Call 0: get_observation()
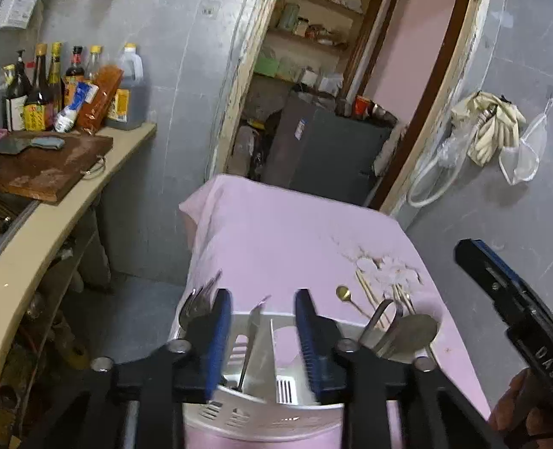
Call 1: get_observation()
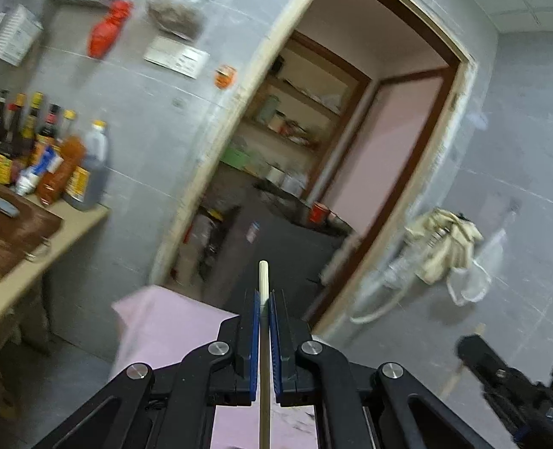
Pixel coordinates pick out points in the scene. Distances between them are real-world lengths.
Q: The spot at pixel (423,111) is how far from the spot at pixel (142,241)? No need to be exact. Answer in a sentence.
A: The estimated distance from the spot at pixel (423,111) to the spot at pixel (142,241) is 150 cm.
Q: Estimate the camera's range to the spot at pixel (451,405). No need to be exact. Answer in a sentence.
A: Seen from the camera, the spot at pixel (451,405) lies at a depth of 50 cm.
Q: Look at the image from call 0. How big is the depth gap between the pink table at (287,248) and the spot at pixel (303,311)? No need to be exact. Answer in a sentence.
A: Behind the spot at pixel (303,311), at a greater camera distance, sits the pink table at (287,248), by 35 cm.
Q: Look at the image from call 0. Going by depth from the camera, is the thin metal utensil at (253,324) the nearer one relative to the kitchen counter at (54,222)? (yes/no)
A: Yes
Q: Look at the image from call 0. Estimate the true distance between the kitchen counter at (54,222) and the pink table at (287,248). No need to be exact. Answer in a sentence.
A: The distance of the kitchen counter at (54,222) from the pink table at (287,248) is about 40 cm.
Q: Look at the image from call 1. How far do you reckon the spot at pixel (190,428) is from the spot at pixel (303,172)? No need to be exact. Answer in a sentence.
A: The distance of the spot at pixel (190,428) from the spot at pixel (303,172) is about 217 cm.
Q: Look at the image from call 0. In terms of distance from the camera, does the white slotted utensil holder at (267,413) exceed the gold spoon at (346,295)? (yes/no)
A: No
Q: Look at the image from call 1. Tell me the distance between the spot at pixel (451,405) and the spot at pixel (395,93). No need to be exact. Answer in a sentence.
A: As the crow flies, the spot at pixel (451,405) to the spot at pixel (395,93) is 180 cm.
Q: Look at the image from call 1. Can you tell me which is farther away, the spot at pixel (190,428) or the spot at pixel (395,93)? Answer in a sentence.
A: From the camera's viewpoint, the farther of the spot at pixel (190,428) and the spot at pixel (395,93) is the spot at pixel (395,93).
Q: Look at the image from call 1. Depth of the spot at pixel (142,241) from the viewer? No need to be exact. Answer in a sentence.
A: The camera sees the spot at pixel (142,241) at a depth of 76 cm.
